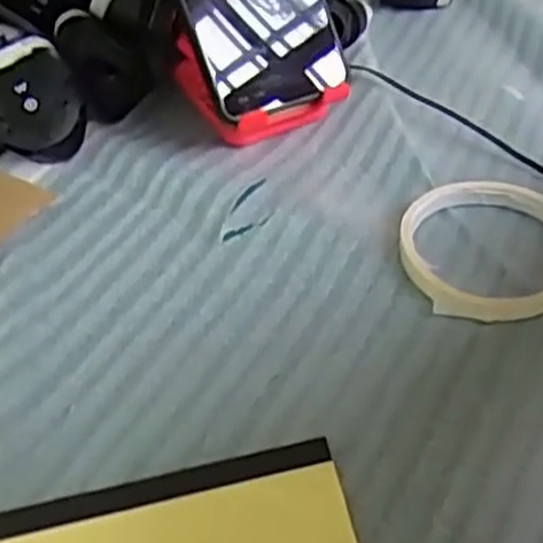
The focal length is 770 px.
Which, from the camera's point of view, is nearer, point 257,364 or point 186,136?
point 257,364

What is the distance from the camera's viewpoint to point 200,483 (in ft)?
0.937

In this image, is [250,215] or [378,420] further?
[250,215]

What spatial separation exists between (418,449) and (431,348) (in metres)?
0.052

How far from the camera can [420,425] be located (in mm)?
301

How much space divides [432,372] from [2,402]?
0.175 metres

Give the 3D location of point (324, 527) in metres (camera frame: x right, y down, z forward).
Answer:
(0.019, 0.091, 0.271)

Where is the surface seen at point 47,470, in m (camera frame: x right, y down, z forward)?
(-0.082, 0.075, 0.301)

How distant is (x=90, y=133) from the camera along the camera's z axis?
17.91 inches

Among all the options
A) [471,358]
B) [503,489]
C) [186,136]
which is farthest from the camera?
[186,136]

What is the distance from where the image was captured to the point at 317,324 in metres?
0.342

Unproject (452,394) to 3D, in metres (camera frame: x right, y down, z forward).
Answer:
(0.075, 0.051, 0.310)

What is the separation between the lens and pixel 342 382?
316 millimetres

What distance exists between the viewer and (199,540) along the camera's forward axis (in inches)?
10.66

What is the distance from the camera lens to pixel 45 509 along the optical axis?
0.931 feet

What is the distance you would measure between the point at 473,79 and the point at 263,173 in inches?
6.02

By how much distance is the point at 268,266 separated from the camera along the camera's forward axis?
37.0 centimetres

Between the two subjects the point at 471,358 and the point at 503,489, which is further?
the point at 471,358

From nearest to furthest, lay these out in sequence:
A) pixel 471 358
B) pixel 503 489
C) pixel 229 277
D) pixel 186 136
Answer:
pixel 503 489, pixel 471 358, pixel 229 277, pixel 186 136

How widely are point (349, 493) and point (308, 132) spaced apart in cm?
22.8

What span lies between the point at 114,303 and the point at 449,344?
153mm

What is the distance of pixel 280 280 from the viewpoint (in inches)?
14.33

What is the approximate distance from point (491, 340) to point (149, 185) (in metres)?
0.199
